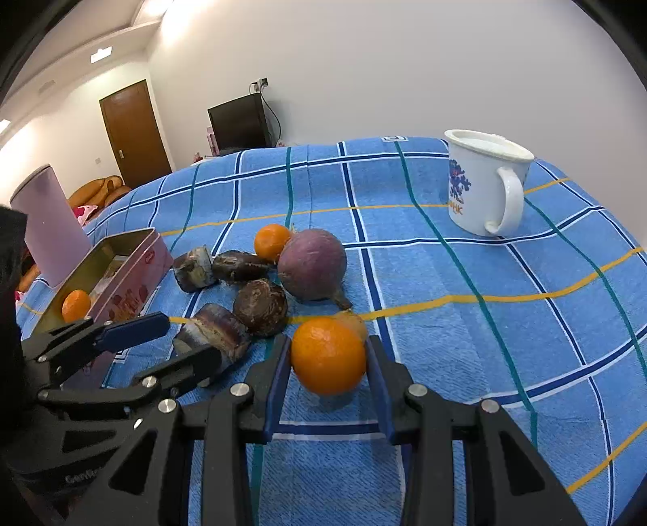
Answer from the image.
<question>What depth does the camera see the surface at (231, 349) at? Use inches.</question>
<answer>5.5</answer>
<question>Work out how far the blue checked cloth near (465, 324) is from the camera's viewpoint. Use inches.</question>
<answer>5.6</answer>
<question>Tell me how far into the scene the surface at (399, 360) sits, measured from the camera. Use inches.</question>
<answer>5.4</answer>
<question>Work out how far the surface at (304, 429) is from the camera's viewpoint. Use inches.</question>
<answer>4.6</answer>
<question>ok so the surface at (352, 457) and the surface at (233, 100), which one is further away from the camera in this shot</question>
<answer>surface at (233, 100)</answer>
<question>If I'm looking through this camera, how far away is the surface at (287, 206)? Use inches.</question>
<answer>12.0</answer>
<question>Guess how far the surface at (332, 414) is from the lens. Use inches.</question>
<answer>4.8</answer>
